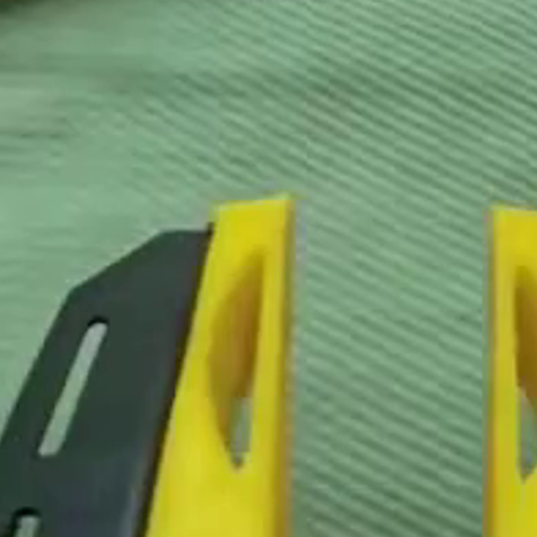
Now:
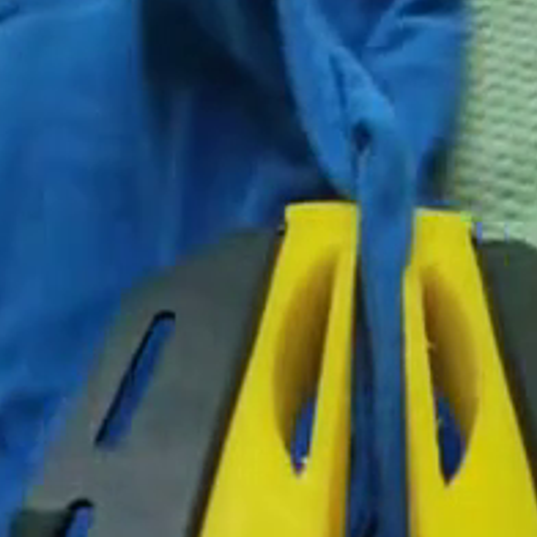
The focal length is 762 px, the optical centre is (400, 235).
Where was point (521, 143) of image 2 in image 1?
out of view
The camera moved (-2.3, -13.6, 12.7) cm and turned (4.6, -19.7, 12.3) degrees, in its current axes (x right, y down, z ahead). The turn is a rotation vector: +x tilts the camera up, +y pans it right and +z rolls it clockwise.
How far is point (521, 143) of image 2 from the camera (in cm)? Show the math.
In image 1: out of view, so can't triangulate
Estimated depth ≈ 24.5 cm
